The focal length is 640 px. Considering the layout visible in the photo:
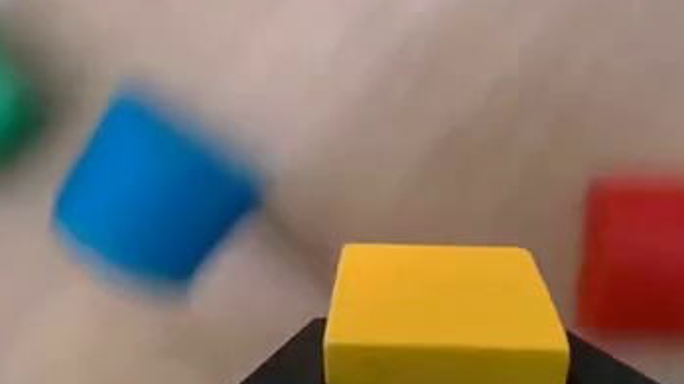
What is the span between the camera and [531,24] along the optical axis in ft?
0.44

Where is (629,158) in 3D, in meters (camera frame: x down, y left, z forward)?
(-0.007, -0.062, 0.136)

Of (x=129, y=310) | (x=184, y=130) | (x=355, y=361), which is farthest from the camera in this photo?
(x=129, y=310)

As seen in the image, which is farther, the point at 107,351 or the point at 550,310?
the point at 107,351

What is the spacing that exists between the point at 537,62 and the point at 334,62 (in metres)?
0.04

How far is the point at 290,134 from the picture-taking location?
14.3 centimetres

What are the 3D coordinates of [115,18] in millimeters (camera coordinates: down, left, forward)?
(-37, 49, 143)

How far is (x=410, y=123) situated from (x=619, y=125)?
0.04 metres

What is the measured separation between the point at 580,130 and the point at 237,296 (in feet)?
0.28

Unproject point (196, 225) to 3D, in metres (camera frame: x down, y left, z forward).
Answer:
(0.007, 0.029, 0.127)

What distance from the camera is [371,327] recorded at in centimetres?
8.0

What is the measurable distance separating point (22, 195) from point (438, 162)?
0.10 m

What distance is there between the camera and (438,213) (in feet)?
0.47

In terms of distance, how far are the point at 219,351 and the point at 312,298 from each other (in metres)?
0.03

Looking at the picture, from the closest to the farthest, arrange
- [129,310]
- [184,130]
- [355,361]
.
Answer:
[355,361] < [184,130] < [129,310]

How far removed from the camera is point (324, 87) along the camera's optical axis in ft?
0.46

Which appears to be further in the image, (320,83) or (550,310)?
(320,83)

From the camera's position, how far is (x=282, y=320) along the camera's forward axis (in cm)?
14.9

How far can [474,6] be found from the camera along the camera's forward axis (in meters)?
0.14

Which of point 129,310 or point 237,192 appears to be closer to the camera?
point 237,192

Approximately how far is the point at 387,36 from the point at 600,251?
0.206 ft

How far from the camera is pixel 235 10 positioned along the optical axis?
0.460 feet

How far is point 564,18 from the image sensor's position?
134mm
